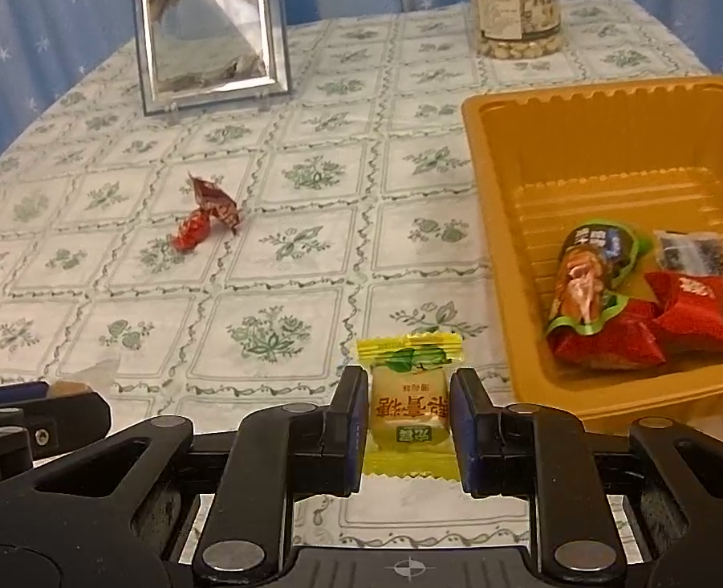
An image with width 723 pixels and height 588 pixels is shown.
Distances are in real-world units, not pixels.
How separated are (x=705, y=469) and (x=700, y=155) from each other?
39.3 centimetres

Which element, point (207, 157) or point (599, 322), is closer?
point (599, 322)

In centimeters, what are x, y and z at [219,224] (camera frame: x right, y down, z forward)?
(-10.9, -5.1, 44.9)

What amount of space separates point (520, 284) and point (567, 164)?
0.189m

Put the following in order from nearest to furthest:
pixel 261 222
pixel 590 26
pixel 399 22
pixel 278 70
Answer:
pixel 261 222 < pixel 278 70 < pixel 590 26 < pixel 399 22

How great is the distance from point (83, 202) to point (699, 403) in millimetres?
513

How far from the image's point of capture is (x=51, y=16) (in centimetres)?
86.9

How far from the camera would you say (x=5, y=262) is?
46.8cm

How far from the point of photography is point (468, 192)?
0.421 metres

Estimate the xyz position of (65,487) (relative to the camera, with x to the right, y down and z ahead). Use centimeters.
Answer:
(-4.2, 2.8, 7.5)

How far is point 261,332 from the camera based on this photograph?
35.5cm

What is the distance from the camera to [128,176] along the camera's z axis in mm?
524

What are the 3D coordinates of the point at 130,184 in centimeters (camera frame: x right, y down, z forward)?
(-21.3, -9.6, 51.7)

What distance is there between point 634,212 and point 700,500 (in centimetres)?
34.7

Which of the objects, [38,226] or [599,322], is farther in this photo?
[38,226]

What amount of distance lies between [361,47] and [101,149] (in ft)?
1.068

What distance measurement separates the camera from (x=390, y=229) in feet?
1.333

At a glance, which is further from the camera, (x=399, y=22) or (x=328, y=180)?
(x=399, y=22)

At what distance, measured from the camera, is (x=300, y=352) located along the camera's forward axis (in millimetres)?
337

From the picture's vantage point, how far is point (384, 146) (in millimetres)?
484

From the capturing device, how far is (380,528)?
24.9cm

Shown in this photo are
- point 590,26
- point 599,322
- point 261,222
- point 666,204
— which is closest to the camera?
point 599,322

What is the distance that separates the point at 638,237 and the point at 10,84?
3.565 ft
